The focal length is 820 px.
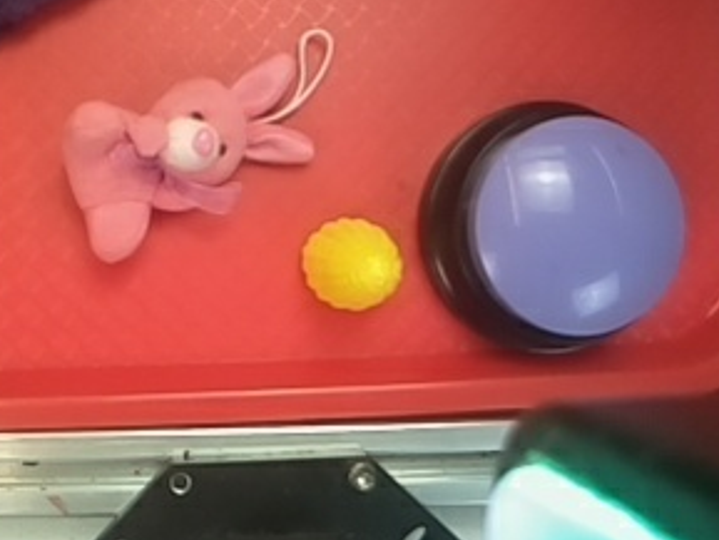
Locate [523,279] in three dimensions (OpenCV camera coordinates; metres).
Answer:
(0.053, 0.003, 0.280)

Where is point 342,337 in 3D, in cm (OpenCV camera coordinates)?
(-0.6, 2.4, 29.4)

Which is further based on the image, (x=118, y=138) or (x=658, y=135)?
(x=658, y=135)

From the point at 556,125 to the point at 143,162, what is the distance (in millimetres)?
135

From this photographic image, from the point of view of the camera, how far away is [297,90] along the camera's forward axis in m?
0.29

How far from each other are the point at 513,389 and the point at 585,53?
0.12 meters

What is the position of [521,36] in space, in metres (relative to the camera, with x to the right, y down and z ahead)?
(0.059, -0.085, 0.308)

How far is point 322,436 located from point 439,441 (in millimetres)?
41

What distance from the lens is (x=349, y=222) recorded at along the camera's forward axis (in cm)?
27.9

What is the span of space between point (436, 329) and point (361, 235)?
0.166ft

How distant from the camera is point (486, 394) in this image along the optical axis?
0.972 ft

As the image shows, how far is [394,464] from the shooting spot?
0.29 meters

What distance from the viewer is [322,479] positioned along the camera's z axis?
279mm

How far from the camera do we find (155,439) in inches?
10.85

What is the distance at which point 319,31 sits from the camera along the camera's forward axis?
0.956ft

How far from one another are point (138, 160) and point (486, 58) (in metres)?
0.13

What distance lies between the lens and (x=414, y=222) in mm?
299

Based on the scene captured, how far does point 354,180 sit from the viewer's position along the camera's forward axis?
0.967ft

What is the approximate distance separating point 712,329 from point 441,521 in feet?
0.40
